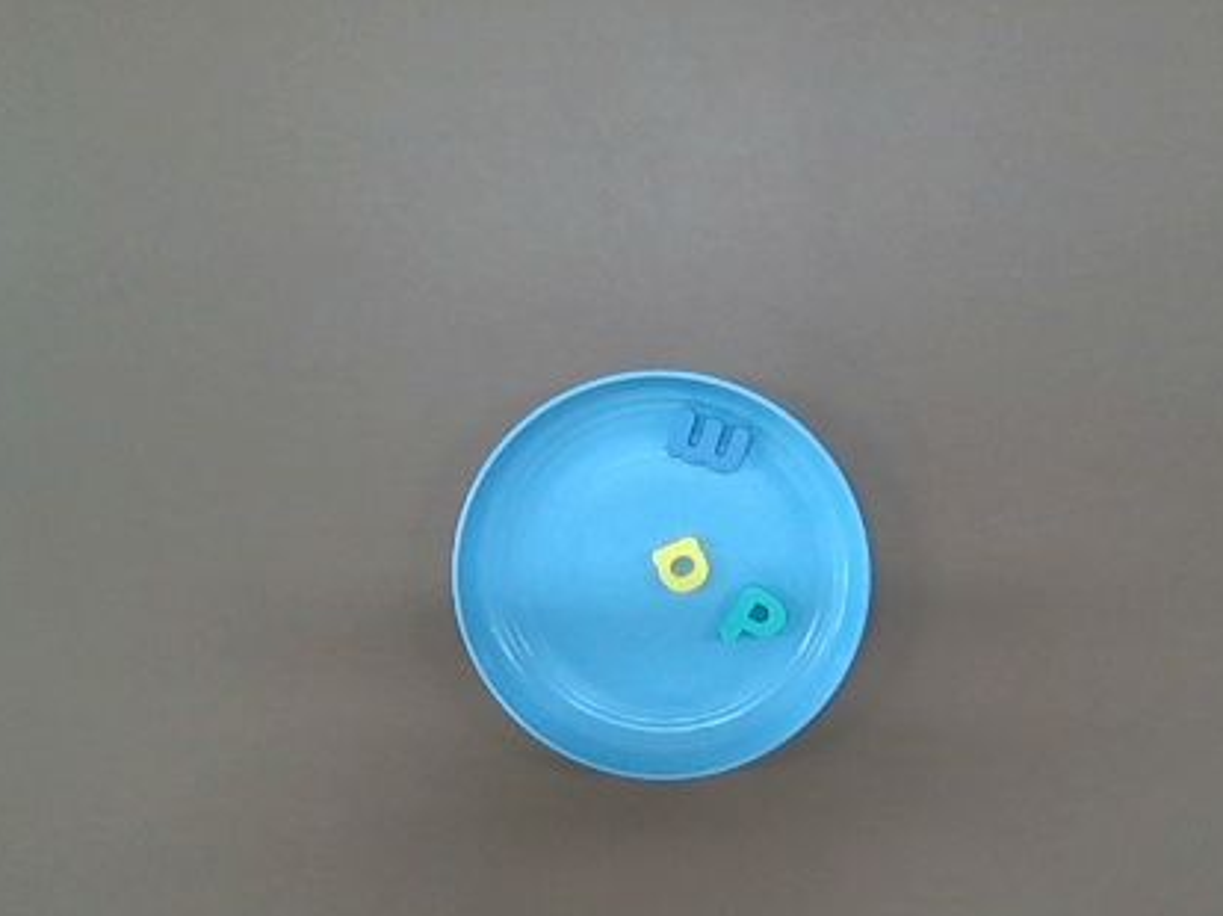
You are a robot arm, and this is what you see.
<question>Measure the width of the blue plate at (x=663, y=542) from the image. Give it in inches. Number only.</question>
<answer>7.8</answer>
